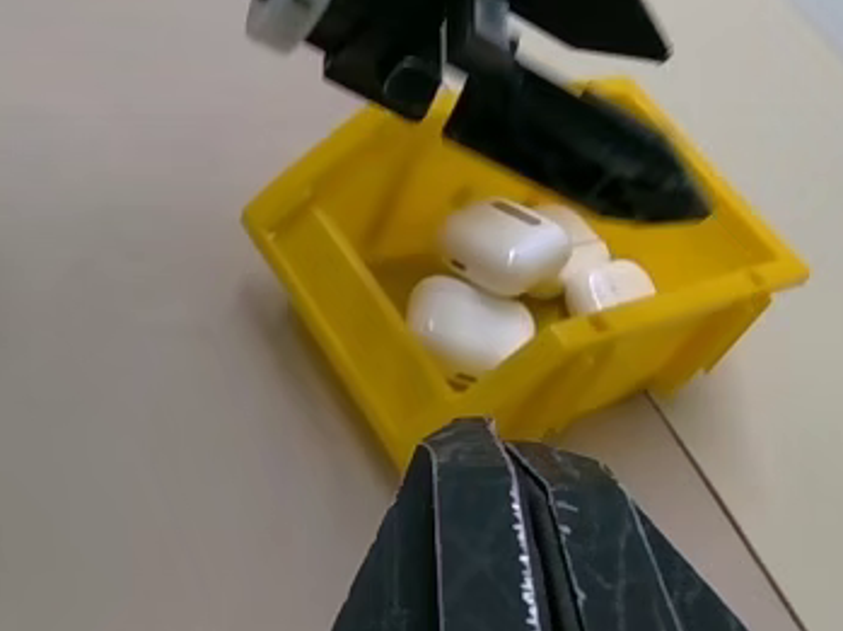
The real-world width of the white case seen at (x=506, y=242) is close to 0.05 m.
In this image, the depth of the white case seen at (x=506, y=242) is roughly 0.38 m.
